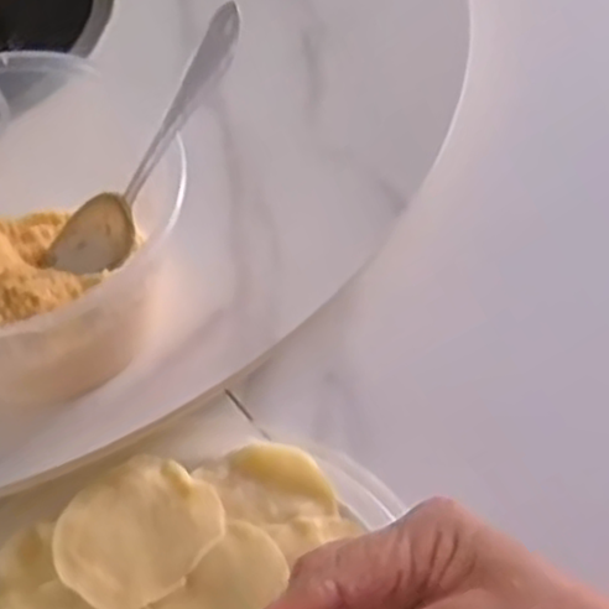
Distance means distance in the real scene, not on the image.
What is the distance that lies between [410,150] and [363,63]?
0.084m

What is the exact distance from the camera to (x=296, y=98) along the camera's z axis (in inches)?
21.59

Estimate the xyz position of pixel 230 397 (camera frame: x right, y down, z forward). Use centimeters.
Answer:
(-4.0, 5.0, 45.7)

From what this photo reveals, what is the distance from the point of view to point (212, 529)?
399 mm

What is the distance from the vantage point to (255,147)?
0.524 meters

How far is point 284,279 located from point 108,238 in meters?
0.095

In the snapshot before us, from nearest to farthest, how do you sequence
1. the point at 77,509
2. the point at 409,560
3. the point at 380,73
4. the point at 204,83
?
the point at 409,560
the point at 204,83
the point at 77,509
the point at 380,73

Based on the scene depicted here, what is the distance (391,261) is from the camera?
1.599ft

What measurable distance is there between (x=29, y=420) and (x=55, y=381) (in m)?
0.031

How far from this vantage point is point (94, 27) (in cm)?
60.1

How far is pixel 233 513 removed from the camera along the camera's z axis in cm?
40.9

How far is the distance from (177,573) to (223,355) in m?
0.110

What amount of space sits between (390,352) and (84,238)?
0.176 m

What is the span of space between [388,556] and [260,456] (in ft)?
0.502

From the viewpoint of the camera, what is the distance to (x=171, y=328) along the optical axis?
1.432 ft

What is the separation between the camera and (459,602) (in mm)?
268

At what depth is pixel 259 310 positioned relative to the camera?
453 millimetres

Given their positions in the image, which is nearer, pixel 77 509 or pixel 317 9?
pixel 77 509

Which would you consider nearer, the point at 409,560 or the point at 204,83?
the point at 409,560

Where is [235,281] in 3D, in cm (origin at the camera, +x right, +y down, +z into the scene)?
(-3.7, -1.1, 46.4)

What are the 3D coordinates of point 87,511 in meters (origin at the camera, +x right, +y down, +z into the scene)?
(-0.105, 0.100, 0.407)

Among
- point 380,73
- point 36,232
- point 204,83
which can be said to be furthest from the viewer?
point 380,73

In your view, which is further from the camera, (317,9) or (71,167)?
(317,9)
